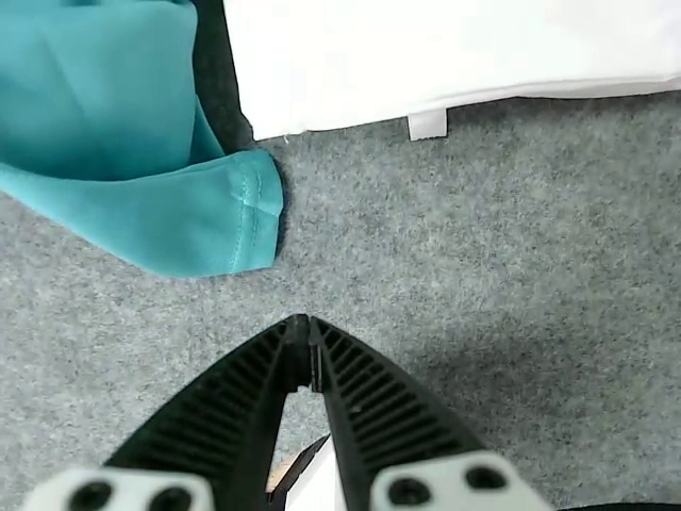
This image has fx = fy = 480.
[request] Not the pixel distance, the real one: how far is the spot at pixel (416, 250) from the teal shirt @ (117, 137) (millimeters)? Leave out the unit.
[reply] 119
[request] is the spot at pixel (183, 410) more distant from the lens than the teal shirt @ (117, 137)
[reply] No.
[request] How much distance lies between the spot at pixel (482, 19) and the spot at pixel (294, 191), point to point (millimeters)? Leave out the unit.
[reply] 89
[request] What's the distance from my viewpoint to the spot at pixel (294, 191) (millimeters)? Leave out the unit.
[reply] 193
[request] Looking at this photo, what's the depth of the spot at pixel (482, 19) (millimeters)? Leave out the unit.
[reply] 158
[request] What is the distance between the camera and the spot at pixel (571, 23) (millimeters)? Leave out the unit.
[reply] 157
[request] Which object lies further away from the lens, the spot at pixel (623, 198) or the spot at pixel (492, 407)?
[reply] spot at pixel (492, 407)
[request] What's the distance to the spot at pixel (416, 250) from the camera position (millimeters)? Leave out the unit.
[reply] 201
